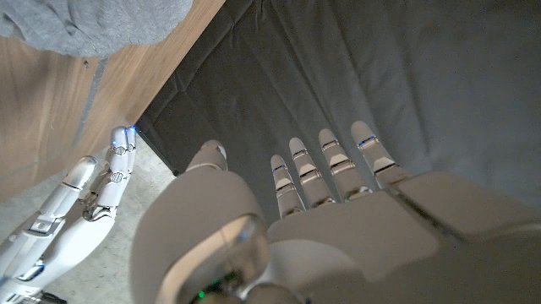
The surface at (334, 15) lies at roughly 401 mm from the camera.
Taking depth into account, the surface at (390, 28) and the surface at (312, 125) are 254 mm apart.
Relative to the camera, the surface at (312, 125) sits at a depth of 541 mm.
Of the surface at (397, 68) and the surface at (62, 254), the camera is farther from the surface at (397, 68).
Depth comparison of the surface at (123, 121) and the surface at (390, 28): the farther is the surface at (123, 121).
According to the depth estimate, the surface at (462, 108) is 401 mm from the camera.
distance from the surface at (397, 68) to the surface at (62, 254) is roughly 616 mm
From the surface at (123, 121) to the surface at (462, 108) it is 1015 mm.
